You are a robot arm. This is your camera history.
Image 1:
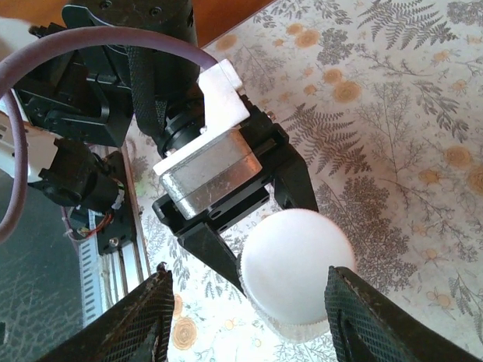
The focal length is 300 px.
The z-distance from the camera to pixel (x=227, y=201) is 19 cm.
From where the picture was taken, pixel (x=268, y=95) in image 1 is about 51 cm away.
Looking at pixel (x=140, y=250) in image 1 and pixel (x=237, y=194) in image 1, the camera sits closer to pixel (x=237, y=194) in image 1.
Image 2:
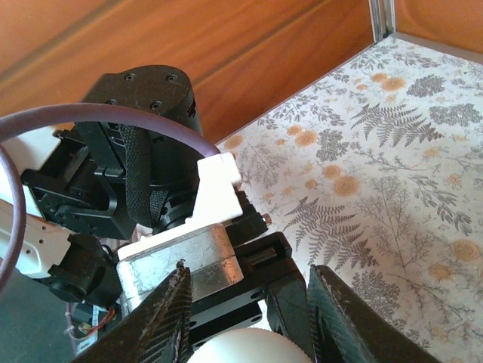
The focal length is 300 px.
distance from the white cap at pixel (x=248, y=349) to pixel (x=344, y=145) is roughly 49 cm
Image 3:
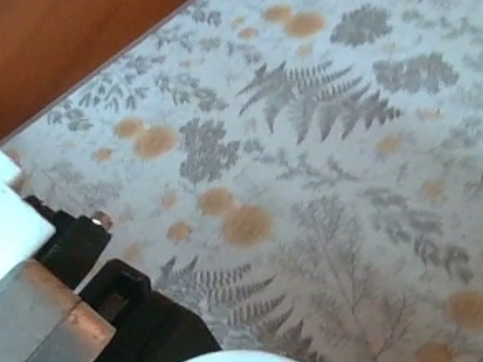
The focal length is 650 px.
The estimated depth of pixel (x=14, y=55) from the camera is 71 cm.
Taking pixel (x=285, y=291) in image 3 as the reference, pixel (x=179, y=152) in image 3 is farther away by 13 cm.
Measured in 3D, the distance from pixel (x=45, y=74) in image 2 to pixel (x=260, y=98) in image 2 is 45 cm.
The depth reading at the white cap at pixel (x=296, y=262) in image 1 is 10 cm.
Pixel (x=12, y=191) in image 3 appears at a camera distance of 13 cm.
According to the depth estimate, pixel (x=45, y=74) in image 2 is 55 cm from the camera.
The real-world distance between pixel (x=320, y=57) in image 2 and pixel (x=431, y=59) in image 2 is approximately 25 cm.
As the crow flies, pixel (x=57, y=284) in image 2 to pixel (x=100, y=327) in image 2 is 12 cm.
